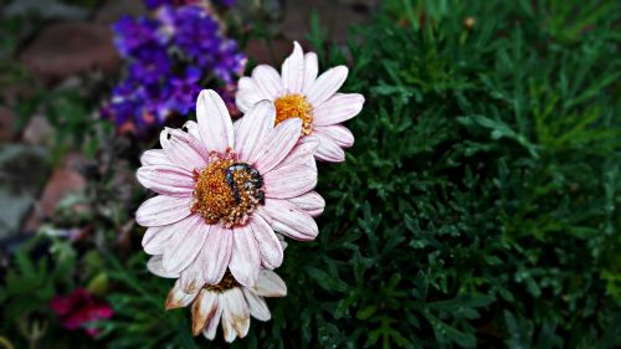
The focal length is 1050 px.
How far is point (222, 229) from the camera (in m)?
0.283
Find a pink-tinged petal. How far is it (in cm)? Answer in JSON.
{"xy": [214, 122], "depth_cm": 28.6}
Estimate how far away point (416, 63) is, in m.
0.366
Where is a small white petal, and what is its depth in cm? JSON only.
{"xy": [163, 210], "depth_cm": 28.2}
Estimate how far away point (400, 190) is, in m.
0.341
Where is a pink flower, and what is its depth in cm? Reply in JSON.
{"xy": [227, 193], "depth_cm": 27.9}
